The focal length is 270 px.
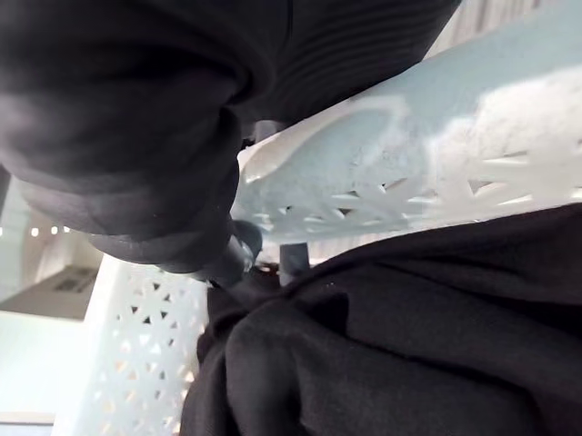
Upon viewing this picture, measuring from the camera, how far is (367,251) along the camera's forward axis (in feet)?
0.341

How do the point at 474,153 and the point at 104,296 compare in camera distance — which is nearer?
the point at 474,153

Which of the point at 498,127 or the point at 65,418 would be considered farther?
the point at 65,418

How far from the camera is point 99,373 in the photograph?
0.155 metres

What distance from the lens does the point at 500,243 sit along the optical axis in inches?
3.47

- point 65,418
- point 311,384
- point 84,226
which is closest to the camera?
point 84,226

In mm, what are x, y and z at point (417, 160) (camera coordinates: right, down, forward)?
(36, -19, 73)

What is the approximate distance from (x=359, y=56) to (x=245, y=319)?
9.0 centimetres

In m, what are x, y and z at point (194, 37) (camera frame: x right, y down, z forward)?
(-0.013, -0.029, 0.041)

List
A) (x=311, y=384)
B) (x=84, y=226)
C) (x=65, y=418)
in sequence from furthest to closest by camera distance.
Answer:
(x=65, y=418) > (x=311, y=384) > (x=84, y=226)

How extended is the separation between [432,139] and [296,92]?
3.6cm

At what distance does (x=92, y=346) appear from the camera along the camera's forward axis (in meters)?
0.156

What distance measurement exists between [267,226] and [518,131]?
85 mm

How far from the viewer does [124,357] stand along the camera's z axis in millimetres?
165

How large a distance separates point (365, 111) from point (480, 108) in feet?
0.086

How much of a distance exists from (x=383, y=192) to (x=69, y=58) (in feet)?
0.249

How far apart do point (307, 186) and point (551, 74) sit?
2.42 inches

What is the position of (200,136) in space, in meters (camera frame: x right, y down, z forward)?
(-0.016, -0.018, 0.053)

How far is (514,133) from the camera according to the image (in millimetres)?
61

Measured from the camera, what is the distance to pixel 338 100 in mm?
76

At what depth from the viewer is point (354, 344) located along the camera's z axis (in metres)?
0.087

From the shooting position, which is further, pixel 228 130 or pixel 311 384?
pixel 311 384

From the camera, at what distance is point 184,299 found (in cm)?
19.3
